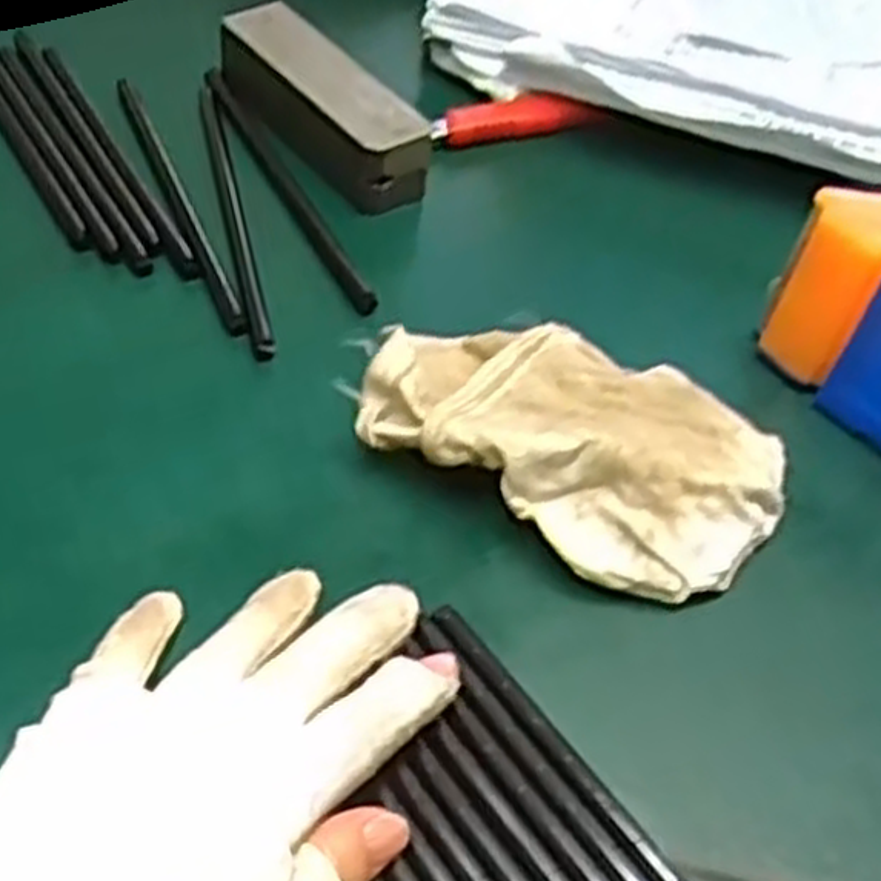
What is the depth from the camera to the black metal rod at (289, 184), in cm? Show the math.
Opposite edges: (208, 72), (373, 312)
Real size across the view ≈ 12.1 cm
Apparent size = √((373 − 208)² + (312 − 72)²) = 291 px
Focal length ≈ 1150 px
Distance = focal length × real size / apparent size = 1150 × 12.1 / 291 = 47.8 cm
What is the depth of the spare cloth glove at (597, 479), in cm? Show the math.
Opposite edges: (392, 328), (754, 552)
Real size across the view ≈ 13.9 cm
Apparent size = √((754 − 392)² + (552 − 328)²) = 426 px
Distance = focal length × real size / apparent size = 1150 × 13.9 / 426 = 37.5 cm
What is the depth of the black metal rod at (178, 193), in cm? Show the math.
Opposite edges: (123, 78), (242, 335)
Real size across the view ≈ 11.5 cm
Apparent size = √((242 − 123)² + (335 − 78)²) = 283 px
Distance = focal length × real size / apparent size = 1150 × 11.5 / 283 = 46.7 cm
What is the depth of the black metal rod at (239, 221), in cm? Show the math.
Opposite edges: (202, 85), (266, 360)
Real size across the view ≈ 11.3 cm
Apparent size = √((266 − 202)² + (360 − 85)²) = 282 px
Distance = focal length × real size / apparent size = 1150 × 11.3 / 282 = 46.1 cm
